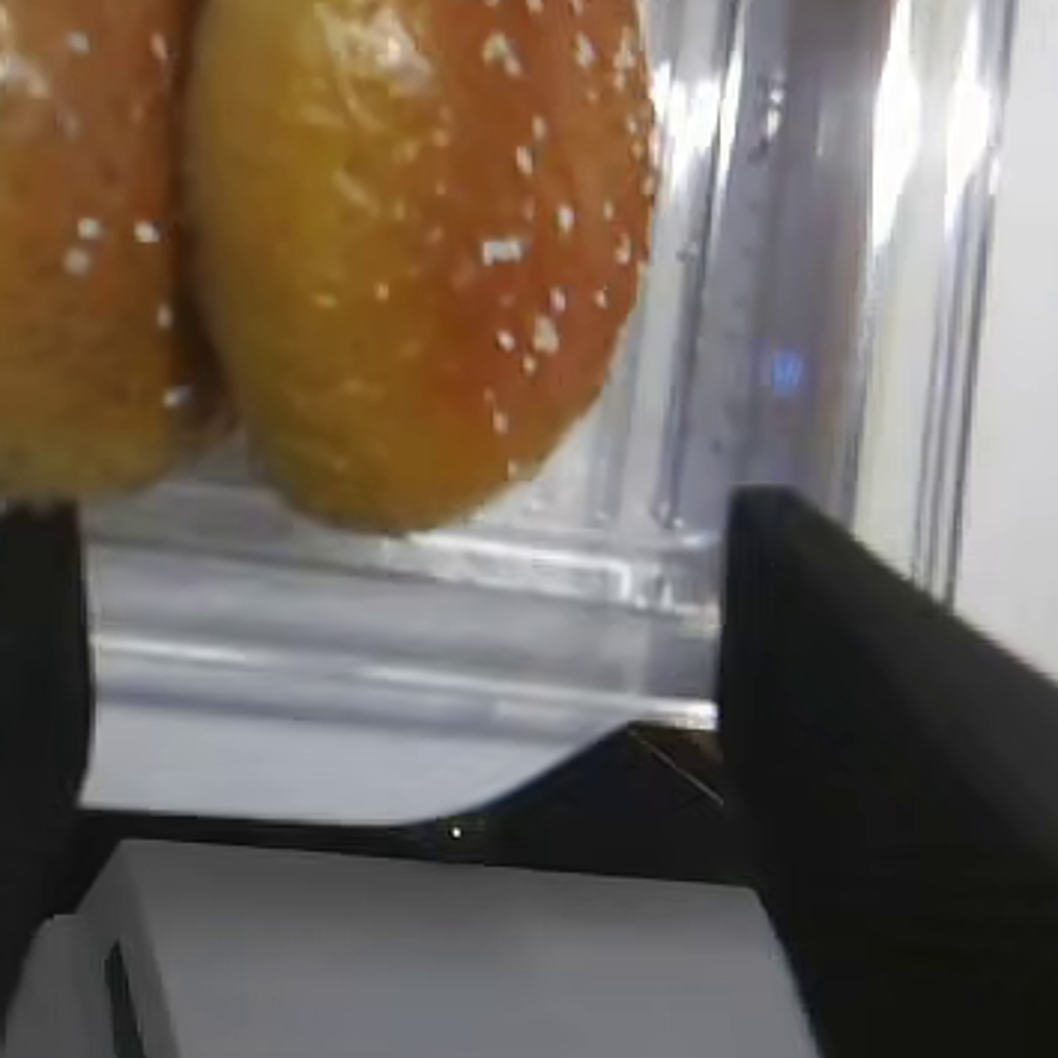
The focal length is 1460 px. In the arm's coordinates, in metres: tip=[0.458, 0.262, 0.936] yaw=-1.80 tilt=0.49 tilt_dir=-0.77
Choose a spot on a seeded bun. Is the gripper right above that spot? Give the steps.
Seeded bun: pixel (419, 118)
Spot straight below the gripper: (210, 533)
Offset right in the picture ≈ 0.009 m
Offset up in the picture ≈ 0.049 m
Picture right, in the arm's axes = (cos(yaw), sin(yaw)) = (cos(-1.80), sin(-1.80)) = (-0.227, -0.974)
Picture up, in the arm's axes = (-sin(yaw), cos(yaw)) = (0.974, -0.227)
Move = offset right × picture right + offset up × picture up = 0.009 × (-0.227, -0.974) + 0.049 × (0.974, -0.227) = (0.046, -0.020) m
Target = tip + move = (0.458, 0.262) + (0.046, -0.020) = (0.504, 0.242) m
Length of the move = √(0.046² + (-0.020)²) = 0.050 m
Lined up (within 0.02 m)? 0.050 ≥ 0.02, so no
